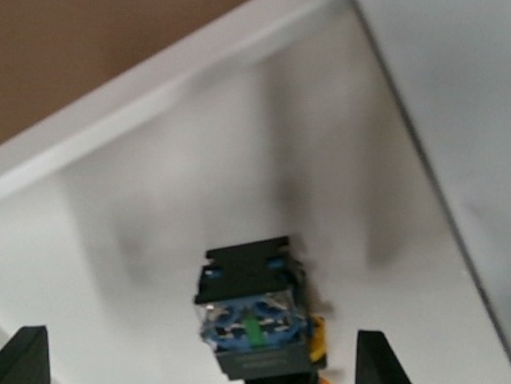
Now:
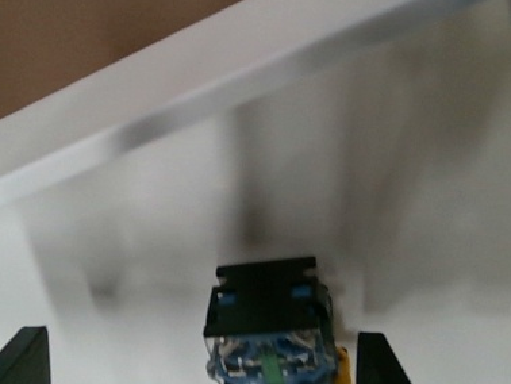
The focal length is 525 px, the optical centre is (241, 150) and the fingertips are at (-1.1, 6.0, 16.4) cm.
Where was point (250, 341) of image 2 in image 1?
[233, 306]
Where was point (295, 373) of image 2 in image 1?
[273, 333]
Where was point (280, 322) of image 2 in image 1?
[256, 287]
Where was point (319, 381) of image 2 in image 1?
[295, 339]
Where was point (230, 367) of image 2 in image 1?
[219, 331]
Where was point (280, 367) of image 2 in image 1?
[260, 328]
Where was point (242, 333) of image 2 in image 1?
[225, 299]
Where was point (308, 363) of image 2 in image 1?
[284, 322]
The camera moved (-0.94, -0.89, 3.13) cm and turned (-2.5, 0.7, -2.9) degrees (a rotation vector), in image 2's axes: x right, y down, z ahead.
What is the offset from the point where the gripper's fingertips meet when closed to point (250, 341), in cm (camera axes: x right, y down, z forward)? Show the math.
Match in image 1: (233, 306)
Lens distortion: small
With the camera's turn undone = (233, 306) rotated by (2.5, -0.7, 2.9) degrees = (219, 281)
Disparity in y = 281 − 341 = -60 px
Pixels from centre = 281 − 150 = 131 px
Depth = (focal length × move down − pixels from centre × move ahead) / disparity = (525 × (-0.89) − 131 × 3.13) / (-60) = (-467.25 − 410.03) / (-60) = -877.28 / (-60) = 14.6 cm
Right of the camera = (x − centre x) × depth / focal length = (250 − 241) × 14.6 / 525 = 0.3 cm
Down from the camera = (y − centre y) × depth / focal length = (341 − 150) × 14.6 / 525 = 5.3 cm
Offset = (right, down, depth) − fingertips = (0.3, 5.3, 14.6) − (-1.1, 6.0, 16.4) = (1.4, -0.7, -1.8) cm
Would closing now pinch that exact spot? yes
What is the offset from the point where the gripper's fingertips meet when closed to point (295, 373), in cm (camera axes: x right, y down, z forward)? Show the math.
Match in image 1: (273, 333)
Lens distortion: small
With the camera's turn undone = (273, 333) rotated by (2.5, -0.7, 2.9) degrees = (258, 309)
Disparity in y = 309 − 373 = -64 px
Pixels from centre = 309 − 150 = 159 px
Depth = (focal length × move down − pixels from centre × move ahead) / disparity = (525 × (-0.89) − 159 × 3.13) / (-64) = (-467.25 − 497.67) / (-64) = -964.92 / (-64) = 15.1 cm
Right of the camera = (x − centre x) × depth / focal length = (295 − 241) × 15.1 / 525 = 1.6 cm
Down from the camera = (y − centre y) × depth / focal length = (373 − 150) × 15.1 / 525 = 6.4 cm
Offset = (right, down, depth) − fingertips = (1.6, 6.4, 15.1) − (-1.1, 6.0, 16.4) = (2.7, 0.4, -1.3) cm
Would closing now pinch that exact spot? maybe
